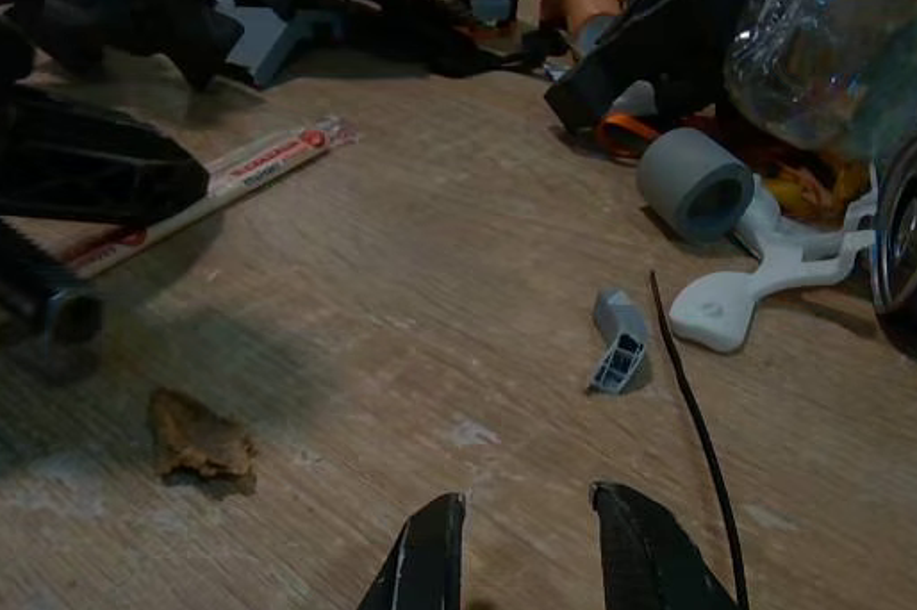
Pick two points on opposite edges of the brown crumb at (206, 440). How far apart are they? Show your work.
True span ≈ 2.0 cm
Edges: (153, 430), (254, 449)
Span in the image = √((254 − 153)² + (449 − 430)²) = 103 px
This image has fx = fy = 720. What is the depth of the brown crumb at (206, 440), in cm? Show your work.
Depth = focal length × true span / span in the image = 720 × 2.0 / 103 = 14.0 cm
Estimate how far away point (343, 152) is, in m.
0.259
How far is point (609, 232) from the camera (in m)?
0.230
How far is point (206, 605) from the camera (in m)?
0.123
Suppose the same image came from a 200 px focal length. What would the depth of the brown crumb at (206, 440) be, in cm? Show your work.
Depth = focal length × true span / span in the image = 200 × 2.0 / 103 = 3.9 cm
